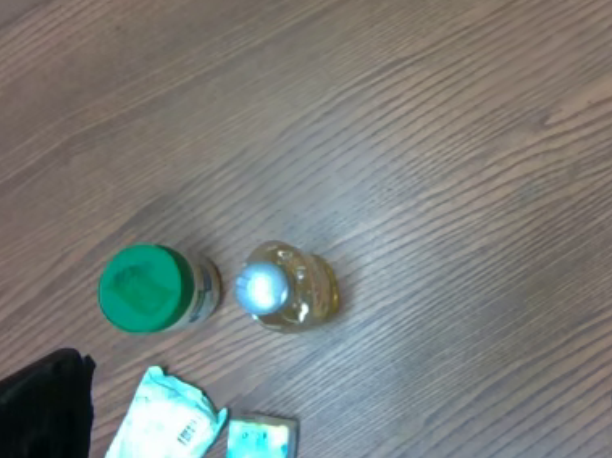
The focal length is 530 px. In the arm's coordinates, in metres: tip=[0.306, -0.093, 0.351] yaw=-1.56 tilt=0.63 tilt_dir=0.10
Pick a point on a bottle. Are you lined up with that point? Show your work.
Bottle: at (157, 287)
Going straight down, the gripper lands at: (394, 312)
Offset right in the image ≈ -0.174 m
Offset up in the image ≈ 0.018 m
Image right, in the arm's axes = (cos(yaw), sin(yaw)) = (cos(-1.56), sin(-1.56)) = (0.011, -1.000)
Image up, in the arm's axes = (-sin(yaw), cos(yaw)) = (1.000, 0.011)
Move = offset right × image right + offset up × image up = -0.174 × (0.011, -1.000) + 0.018 × (1.000, 0.011) = (0.016, 0.174) m
Target = tip + move = (0.306, -0.093) + (0.016, 0.174) = (0.322, 0.081) m
Length of the move = √(0.016² + 0.174²) = 0.175 m
Lined up (within 0.02 m)? 0.175 ≥ 0.02, so no
